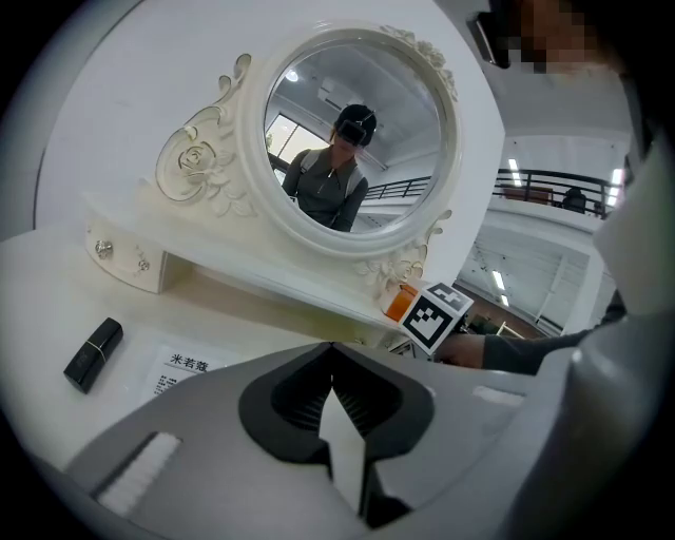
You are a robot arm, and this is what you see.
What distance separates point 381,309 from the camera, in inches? 13.5 in
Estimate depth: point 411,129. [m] 2.876 m
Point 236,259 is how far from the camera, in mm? 197 mm
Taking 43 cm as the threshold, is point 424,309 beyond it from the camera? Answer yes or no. No
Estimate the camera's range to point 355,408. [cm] 7.8 cm
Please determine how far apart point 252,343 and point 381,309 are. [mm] 266 mm
